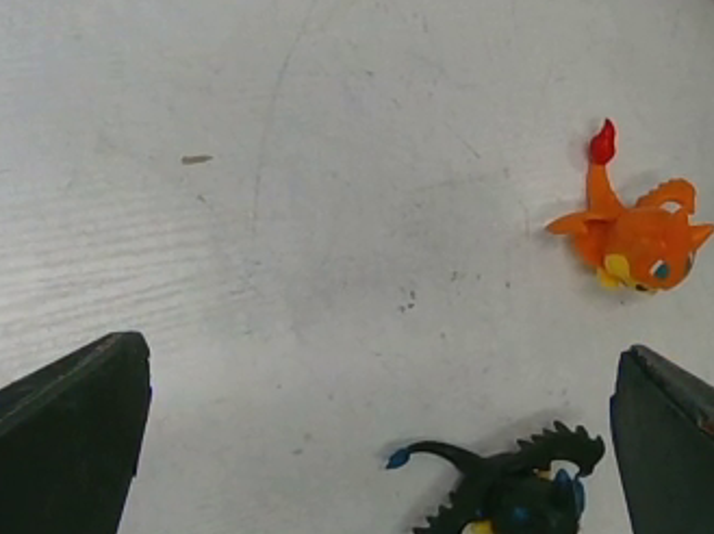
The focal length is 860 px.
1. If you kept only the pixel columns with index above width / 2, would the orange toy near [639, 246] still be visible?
Yes.
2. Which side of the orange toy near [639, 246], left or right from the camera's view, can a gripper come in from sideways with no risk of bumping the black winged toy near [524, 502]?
Right.
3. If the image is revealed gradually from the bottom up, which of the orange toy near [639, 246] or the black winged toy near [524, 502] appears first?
The black winged toy.
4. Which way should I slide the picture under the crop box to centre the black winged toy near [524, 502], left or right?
Left.
